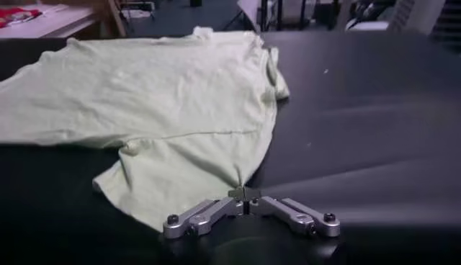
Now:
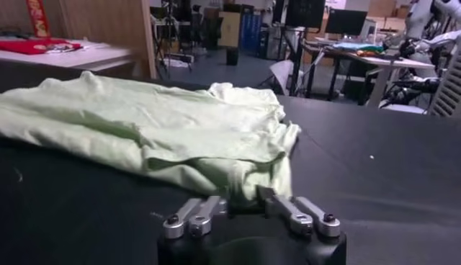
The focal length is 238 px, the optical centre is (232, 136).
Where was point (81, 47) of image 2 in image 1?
[40, 13]
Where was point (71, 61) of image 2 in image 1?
[38, 31]
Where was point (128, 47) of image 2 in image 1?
[88, 5]
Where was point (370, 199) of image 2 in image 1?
[322, 100]
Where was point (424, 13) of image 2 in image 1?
out of view
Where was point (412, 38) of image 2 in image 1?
out of view
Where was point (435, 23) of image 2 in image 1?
out of view
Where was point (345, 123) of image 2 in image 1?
[307, 48]
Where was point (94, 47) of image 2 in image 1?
[54, 11]
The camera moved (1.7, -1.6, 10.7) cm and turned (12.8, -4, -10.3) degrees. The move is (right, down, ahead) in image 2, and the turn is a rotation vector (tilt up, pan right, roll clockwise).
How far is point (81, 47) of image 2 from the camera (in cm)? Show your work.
In image 1: (40, 13)
Lens distortion: small
Without the rotation = (40, 13) rotated by (-12.8, 4, 10.3) degrees = (99, 52)
Disparity in x = 99 − 81 = 18 px
Pixels from centre = 99 − 232 = -133 px
Depth = (focal length × move right − pixels from centre × move ahead) ÷ disparity = (238 × 1.7 − (-133) × 10.7) ÷ 18 = (404.6 − (-1423.1)) ÷ 18 = 1827.7 ÷ 18 = 101.5 cm
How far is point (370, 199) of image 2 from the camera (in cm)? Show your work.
In image 1: (322, 100)
Lens distortion: small
Without the rotation = (322, 100) rotated by (-12.8, 4, 10.3) degrees = (342, 172)
Disparity in x = 342 − 370 = -28 px
Pixels from centre = 342 − 232 = 110 px
Depth = (focal length × move right − pixels from centre × move ahead) ÷ disparity = (238 × 1.7 − 110 × 10.7) ÷ (-28) = (404.6 − 1177) ÷ (-28) = -772.4 ÷ (-28) = 27.6 cm
